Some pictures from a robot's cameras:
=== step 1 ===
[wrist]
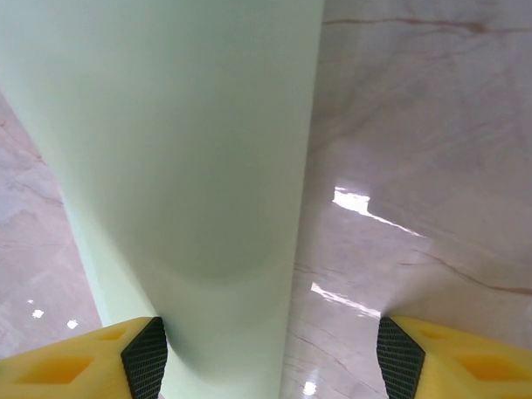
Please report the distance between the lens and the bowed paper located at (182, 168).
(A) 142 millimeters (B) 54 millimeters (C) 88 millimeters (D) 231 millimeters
C
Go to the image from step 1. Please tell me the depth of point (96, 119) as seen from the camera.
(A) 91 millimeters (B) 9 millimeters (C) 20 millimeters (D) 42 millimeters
A
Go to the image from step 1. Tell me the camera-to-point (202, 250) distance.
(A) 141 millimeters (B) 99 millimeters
B
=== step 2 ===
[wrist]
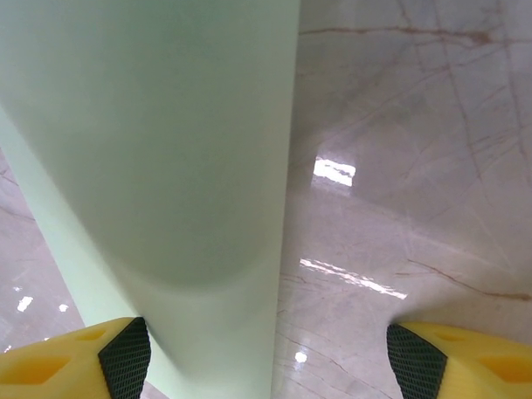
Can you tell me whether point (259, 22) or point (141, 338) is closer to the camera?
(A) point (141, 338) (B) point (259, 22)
B
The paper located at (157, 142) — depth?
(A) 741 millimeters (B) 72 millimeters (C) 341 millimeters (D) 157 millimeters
B
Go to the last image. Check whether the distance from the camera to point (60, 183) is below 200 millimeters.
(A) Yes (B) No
A
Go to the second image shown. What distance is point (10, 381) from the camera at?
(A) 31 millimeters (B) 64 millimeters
B
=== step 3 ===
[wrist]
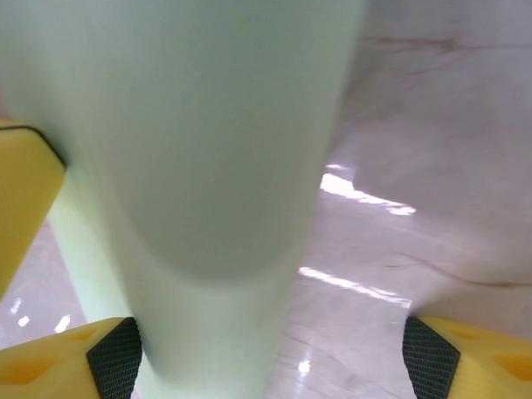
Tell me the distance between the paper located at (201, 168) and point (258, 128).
18 millimeters.
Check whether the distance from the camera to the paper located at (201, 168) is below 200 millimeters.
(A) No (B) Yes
B
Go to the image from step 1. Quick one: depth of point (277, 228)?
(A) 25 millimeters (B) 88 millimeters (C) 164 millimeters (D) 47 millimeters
B
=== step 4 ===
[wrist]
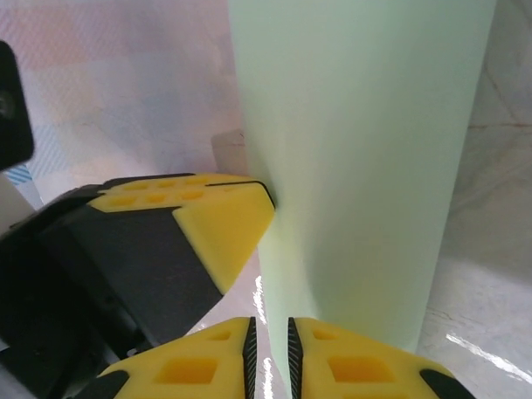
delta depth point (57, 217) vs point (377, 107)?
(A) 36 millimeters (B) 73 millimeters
A
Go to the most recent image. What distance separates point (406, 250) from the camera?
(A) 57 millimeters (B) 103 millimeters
B
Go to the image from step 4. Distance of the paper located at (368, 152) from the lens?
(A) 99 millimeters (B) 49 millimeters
A
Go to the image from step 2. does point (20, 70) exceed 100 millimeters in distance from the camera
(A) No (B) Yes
A
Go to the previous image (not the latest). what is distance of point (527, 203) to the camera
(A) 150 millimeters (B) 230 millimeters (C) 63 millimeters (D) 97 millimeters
C
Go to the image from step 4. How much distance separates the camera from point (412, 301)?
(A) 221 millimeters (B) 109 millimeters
B
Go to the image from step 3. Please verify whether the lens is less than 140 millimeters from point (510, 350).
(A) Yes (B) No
A
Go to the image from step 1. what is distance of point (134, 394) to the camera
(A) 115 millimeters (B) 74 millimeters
B
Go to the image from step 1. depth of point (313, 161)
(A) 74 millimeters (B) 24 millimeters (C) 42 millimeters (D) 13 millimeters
A
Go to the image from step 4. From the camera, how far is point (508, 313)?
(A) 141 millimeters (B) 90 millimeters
B
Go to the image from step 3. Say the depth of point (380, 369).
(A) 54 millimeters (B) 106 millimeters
B
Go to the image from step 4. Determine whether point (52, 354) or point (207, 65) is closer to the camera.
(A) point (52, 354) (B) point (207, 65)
A
